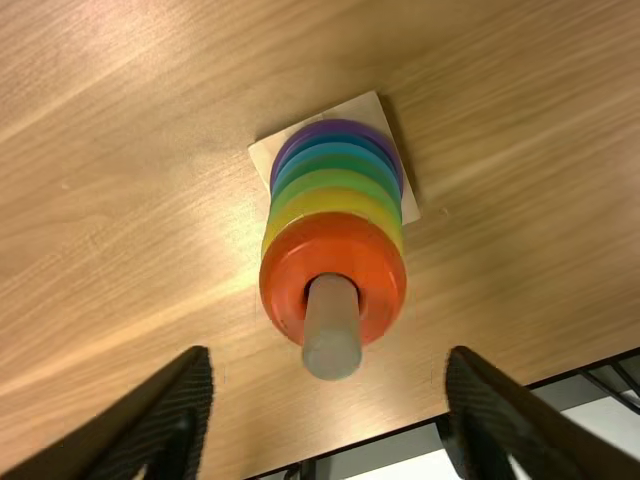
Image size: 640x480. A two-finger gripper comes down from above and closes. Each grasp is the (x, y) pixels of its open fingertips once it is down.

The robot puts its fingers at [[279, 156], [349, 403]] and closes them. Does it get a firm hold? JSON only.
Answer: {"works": true}

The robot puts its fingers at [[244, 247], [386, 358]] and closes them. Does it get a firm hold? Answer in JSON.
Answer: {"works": true}

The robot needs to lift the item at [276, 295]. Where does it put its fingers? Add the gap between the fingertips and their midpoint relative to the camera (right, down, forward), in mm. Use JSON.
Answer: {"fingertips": [[243, 175], [426, 376]], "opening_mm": 84, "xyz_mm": [6, 14, 115]}

